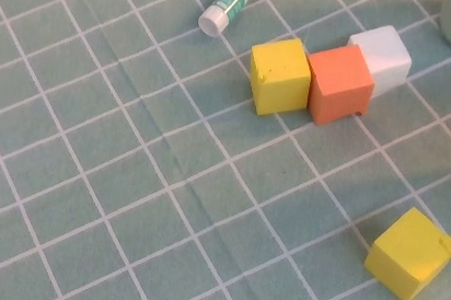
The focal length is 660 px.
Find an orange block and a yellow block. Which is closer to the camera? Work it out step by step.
Orange block: at (340, 77), depth ≈ 43.7 cm
Yellow block: at (414, 250), depth ≈ 38.2 cm
Compare the depths: 38.2 < 43.7
Closer to the camera: yellow block
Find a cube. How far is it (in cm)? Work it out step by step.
Location: (386, 57)
Edges: (370, 30), (396, 86)
Apparent size = √((396 - 370)² + (86 - 30)²) = 62 px
True size ≈ 4.2 cm
Distance = focal length × true size / apparent size = 660 × 4.2 / 62 = 44.7 cm
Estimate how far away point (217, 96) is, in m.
0.481
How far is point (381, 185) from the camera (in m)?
0.441
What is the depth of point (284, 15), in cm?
51.2
